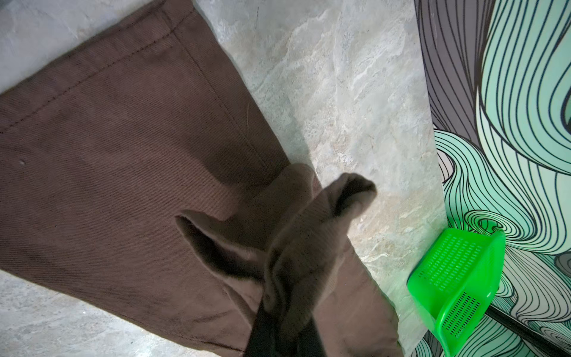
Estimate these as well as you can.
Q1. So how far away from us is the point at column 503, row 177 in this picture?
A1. 379 mm.

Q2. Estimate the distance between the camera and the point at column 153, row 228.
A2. 189 mm.

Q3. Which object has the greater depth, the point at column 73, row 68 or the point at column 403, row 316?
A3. The point at column 403, row 316.

